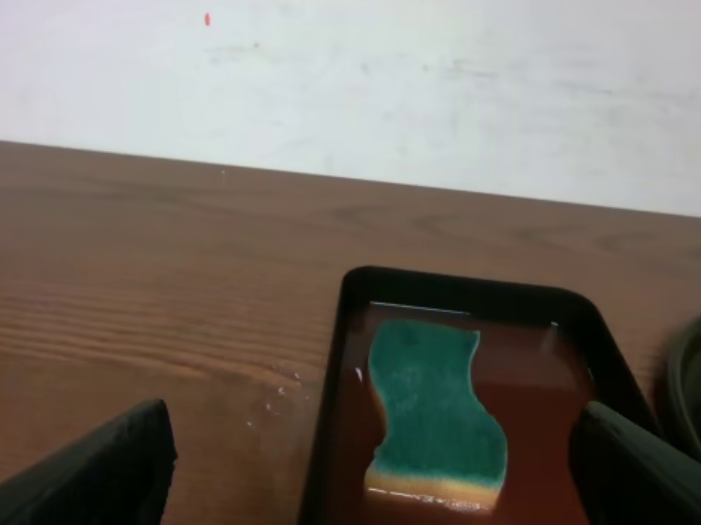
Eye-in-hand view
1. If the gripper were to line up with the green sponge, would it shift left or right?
Right, I think.
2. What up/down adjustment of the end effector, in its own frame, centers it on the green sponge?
Nudge it 5.1 inches down.
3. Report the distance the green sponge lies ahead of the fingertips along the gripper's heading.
4.4 inches in the pointing direction.
